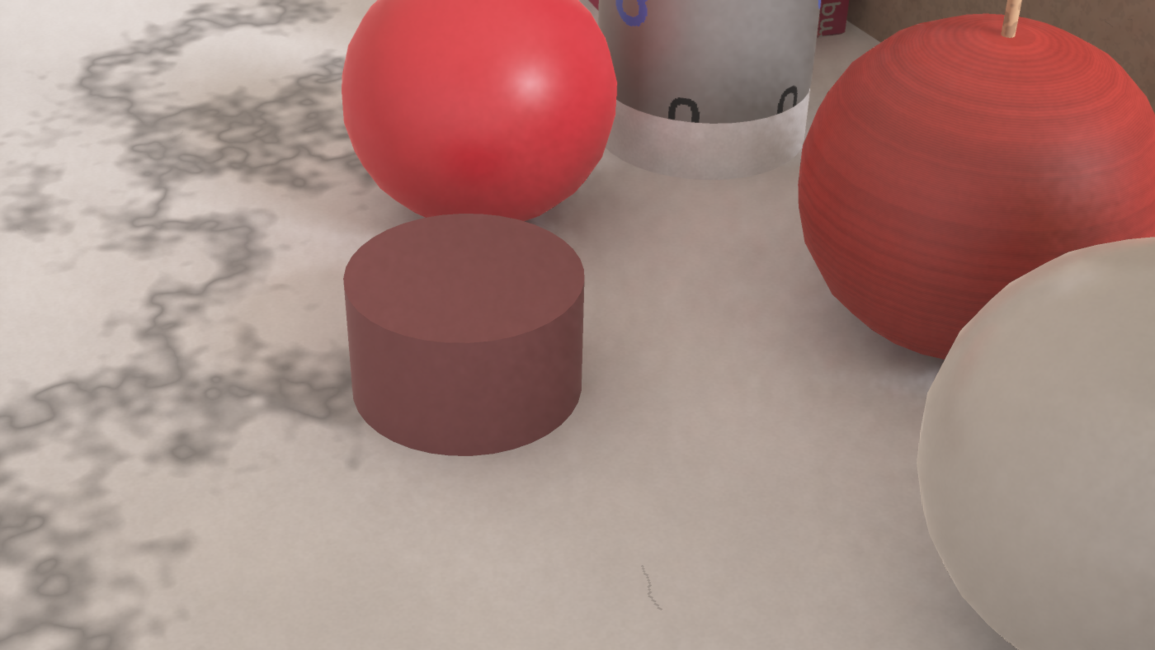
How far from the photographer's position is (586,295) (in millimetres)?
316

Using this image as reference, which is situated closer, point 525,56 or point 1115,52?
point 525,56

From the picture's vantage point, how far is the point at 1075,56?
0.886 ft

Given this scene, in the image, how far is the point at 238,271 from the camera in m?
0.321

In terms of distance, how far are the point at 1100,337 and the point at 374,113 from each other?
164 millimetres

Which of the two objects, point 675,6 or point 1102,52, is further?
point 675,6

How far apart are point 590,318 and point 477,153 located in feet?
0.134

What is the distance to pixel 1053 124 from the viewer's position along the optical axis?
0.259 m

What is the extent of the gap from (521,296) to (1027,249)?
3.50 inches

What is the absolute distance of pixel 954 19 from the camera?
0.930ft

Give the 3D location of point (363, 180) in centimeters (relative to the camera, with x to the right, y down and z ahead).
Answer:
(-5.1, -3.4, 35.5)

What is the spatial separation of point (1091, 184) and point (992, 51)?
0.030 metres

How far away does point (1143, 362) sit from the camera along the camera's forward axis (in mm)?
193

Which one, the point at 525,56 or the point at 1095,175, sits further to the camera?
the point at 525,56

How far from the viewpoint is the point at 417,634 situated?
0.235 meters

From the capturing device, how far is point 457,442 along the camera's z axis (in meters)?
0.270

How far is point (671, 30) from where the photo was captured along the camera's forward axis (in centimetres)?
33.9

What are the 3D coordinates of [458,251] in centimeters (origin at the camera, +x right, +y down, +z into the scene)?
(-2.2, -1.4, 28.2)

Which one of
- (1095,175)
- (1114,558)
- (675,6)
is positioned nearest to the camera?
(1114,558)

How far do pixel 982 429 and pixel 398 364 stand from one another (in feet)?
0.343

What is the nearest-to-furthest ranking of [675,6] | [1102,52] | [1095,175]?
[1095,175] < [1102,52] < [675,6]

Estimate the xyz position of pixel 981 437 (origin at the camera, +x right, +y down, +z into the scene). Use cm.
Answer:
(5.5, 1.5, 20.5)

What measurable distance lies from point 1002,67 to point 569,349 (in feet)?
0.301
